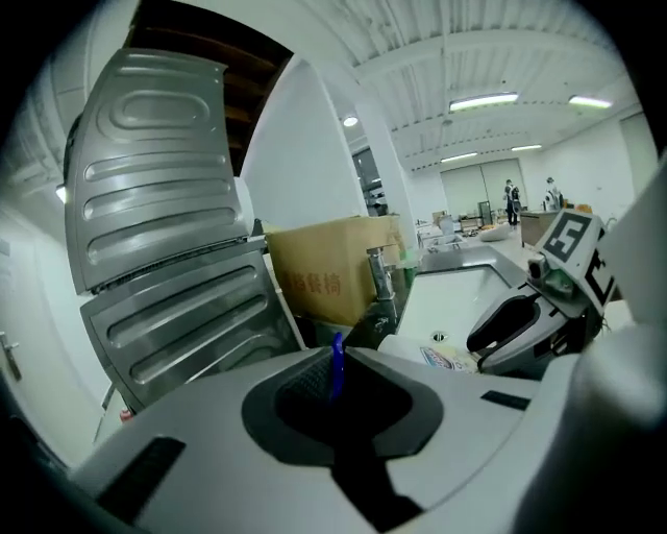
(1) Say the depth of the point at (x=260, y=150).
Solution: I'd say 50.4 in.
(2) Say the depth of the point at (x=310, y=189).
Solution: I'd say 45.8 in.
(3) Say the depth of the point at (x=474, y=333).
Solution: I'd say 6.0 in.
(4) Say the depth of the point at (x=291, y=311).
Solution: I'd say 33.5 in.
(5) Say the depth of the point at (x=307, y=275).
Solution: I'd say 25.5 in.
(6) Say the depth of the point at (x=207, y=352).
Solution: I'd say 11.8 in.
